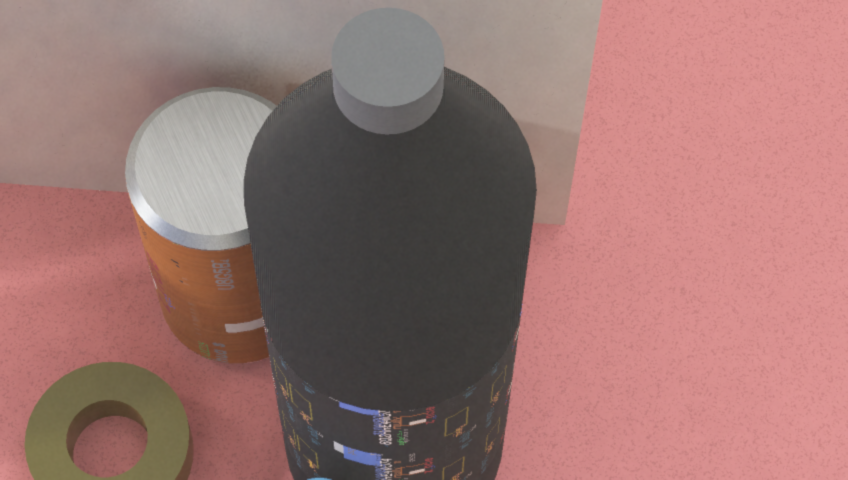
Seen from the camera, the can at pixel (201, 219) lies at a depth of 73.2 cm.
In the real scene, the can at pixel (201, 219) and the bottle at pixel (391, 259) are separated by 16.5 cm, point to point.
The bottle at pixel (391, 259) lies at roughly 58.3 cm from the camera.
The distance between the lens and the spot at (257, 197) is 60.5 cm.
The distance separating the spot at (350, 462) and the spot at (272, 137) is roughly 16.4 cm.
